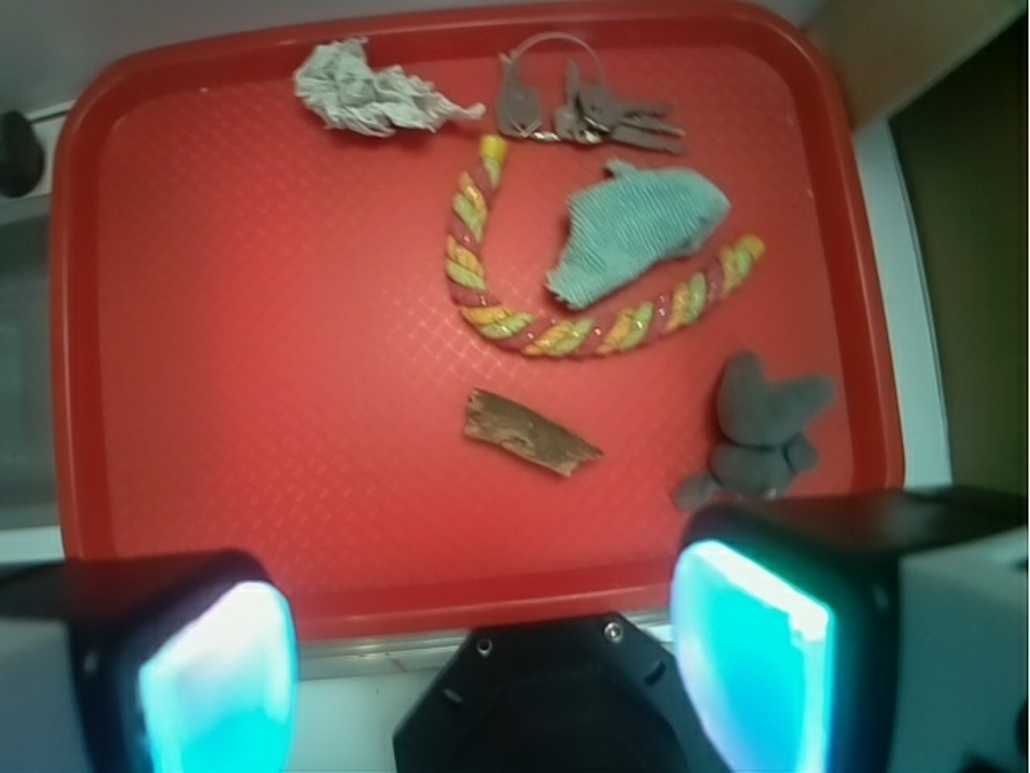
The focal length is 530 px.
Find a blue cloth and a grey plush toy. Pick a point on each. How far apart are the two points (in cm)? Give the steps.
Blue cloth: at (638, 221), depth ~ 23.9 cm
Grey plush toy: at (763, 451), depth ~ 23.8 cm
Offset in the image plane ~ 11.9 cm
Depth offset = 23.9 - 23.8 = 0.1 cm
Straight-line distance = sqrt(offset in the image plane**2 + depth offset**2) = sqrt(11.9**2 + 0.1**2) = 11.9 cm
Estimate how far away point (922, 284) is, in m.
0.276
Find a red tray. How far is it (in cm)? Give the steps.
Pixel: (269, 363)
Edges: (54, 353), (878, 284)
Apparent size = sqrt((878 - 54)**2 + (353 - 284)**2) = 827 px
Actual size ~ 40.9 cm
Depth = focal length * actual size / apparent size = 530 * 40.9 / 827 = 26.2 cm
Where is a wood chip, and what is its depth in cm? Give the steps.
Pixel: (502, 422)
Edges: (466, 408), (590, 460)
Apparent size = sqrt((590 - 466)**2 + (460 - 408)**2) = 134 px
Actual size ~ 6.3 cm
Depth = focal length * actual size / apparent size = 530 * 6.3 / 134 = 24.9 cm
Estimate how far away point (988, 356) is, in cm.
24.6
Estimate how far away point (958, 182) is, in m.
0.248
